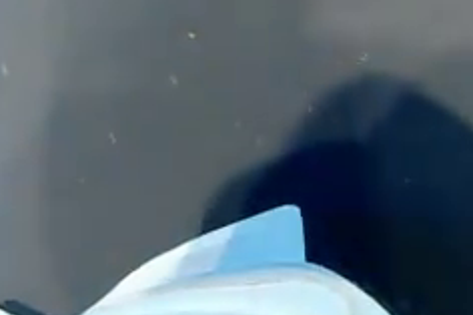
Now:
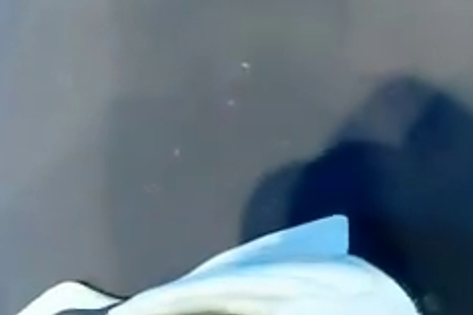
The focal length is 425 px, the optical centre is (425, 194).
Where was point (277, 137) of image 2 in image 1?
[234, 132]
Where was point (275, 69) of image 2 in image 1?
[233, 56]
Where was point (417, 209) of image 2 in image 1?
[396, 211]
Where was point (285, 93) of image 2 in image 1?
[244, 82]
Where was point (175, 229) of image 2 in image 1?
[124, 240]
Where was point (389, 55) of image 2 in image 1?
[361, 37]
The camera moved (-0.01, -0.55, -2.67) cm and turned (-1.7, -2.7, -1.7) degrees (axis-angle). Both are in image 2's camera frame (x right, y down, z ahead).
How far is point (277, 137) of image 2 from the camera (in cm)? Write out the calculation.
In image 1: (234, 132)
Lens distortion: too large to triangulate
Depth by eye ~ 18.7 cm
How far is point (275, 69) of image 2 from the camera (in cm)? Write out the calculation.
In image 1: (233, 56)
Lens distortion: too large to triangulate
Depth by eye ~ 18.8 cm
